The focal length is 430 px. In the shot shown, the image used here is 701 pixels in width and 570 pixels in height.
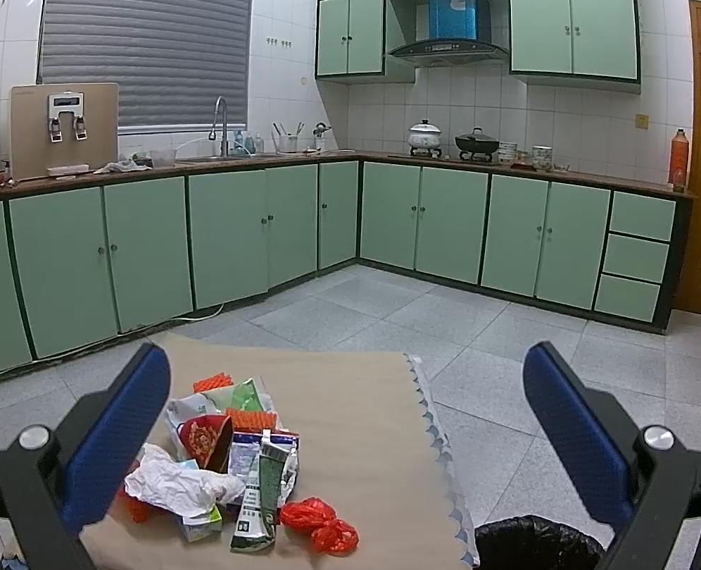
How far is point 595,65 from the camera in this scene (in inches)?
73.33

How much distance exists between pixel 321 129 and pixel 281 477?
9.853ft

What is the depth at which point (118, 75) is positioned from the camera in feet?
6.15

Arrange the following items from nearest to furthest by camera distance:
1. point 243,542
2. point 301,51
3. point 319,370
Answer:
point 243,542 → point 319,370 → point 301,51

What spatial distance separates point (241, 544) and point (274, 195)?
81.87 inches

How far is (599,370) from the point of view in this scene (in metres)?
1.71

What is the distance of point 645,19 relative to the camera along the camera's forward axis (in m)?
1.87

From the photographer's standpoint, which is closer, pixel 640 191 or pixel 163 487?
pixel 163 487

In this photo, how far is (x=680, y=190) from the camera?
1.80 metres

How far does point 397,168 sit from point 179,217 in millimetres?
1451

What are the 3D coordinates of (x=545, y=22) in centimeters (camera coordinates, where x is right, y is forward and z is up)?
(112.6, 194.3, 145.3)

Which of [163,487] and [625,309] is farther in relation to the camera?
[625,309]

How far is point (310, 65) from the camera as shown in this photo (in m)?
2.97

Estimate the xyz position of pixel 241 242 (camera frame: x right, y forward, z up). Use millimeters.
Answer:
(-574, 2215, 214)

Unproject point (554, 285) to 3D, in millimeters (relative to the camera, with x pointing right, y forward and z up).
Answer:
(1161, 2285, -31)

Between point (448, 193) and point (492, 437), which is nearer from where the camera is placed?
point (492, 437)

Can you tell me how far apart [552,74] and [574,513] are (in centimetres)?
216.4

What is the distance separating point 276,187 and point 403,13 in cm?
167.6

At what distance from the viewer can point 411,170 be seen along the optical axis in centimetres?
265.6

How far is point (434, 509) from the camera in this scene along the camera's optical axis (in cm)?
51.0

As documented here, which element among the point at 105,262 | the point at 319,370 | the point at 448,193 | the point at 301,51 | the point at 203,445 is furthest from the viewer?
the point at 301,51

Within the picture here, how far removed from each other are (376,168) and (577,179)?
4.323ft

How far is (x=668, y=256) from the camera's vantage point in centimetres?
183.0
